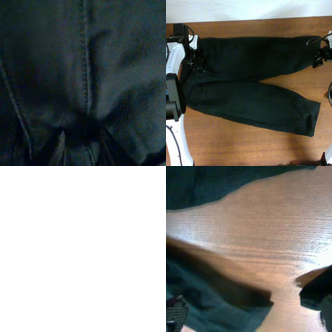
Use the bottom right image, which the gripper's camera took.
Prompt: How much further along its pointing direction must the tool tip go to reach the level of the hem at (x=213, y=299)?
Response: Approximately 10.6 centimetres

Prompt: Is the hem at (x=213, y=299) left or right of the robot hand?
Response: Left

